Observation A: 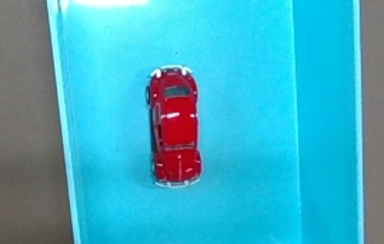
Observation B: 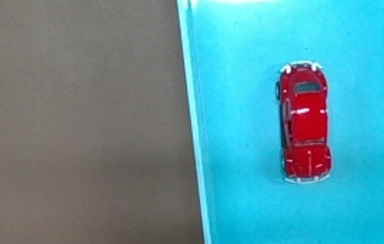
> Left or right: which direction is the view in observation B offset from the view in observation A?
Left
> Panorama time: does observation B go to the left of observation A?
Yes
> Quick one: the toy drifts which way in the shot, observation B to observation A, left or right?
Left
